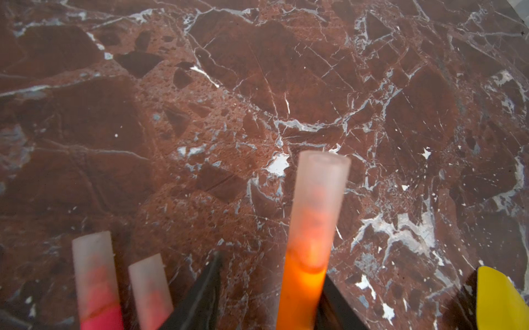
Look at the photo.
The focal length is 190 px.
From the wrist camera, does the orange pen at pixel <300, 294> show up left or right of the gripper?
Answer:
right
